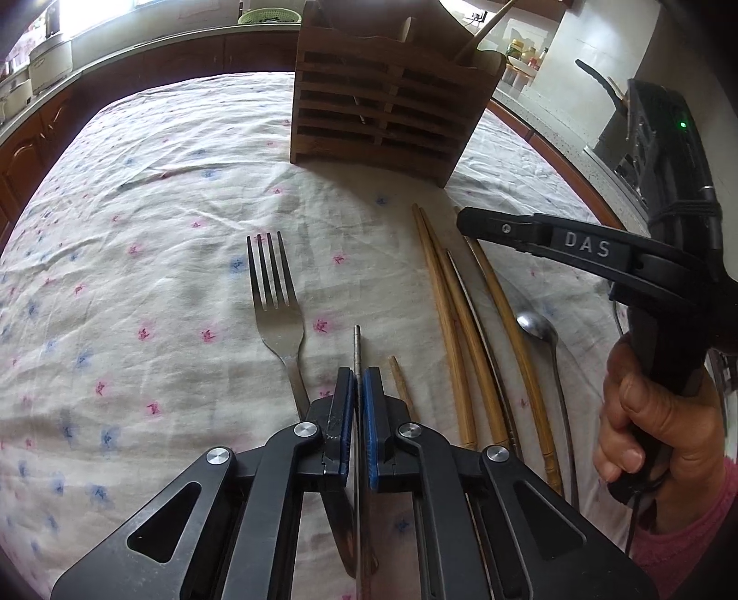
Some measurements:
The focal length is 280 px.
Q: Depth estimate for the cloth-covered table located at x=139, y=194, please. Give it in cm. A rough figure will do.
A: 16
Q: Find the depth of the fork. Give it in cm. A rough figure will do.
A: 14
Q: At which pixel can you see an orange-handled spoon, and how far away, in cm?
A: Not found
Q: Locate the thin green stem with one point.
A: Not in frame
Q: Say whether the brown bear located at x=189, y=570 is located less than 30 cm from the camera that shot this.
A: Not in the image
